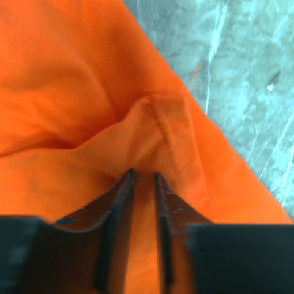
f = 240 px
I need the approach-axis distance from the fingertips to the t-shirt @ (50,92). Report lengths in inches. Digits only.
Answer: 0.6
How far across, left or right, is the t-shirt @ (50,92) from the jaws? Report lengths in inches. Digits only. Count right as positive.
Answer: -1.8
